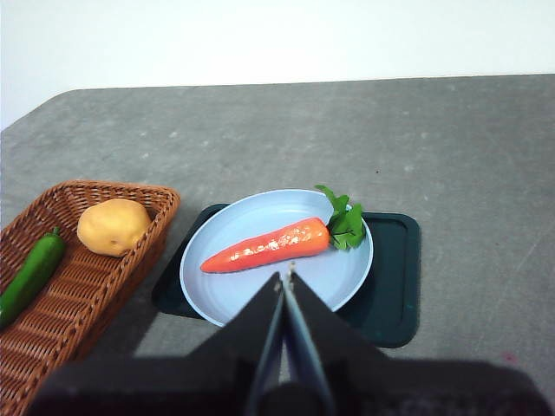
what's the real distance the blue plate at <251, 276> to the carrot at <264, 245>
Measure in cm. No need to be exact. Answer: Around 4 centimeters.
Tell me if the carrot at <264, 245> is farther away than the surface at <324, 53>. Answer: No.
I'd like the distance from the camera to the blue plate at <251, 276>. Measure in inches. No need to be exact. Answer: Around 16 inches.
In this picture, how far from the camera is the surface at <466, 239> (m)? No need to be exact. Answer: Around 0.41 meters.
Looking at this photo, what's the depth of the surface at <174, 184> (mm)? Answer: Around 572 millimeters.
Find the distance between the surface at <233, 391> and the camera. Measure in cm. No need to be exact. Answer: Around 6 centimeters.
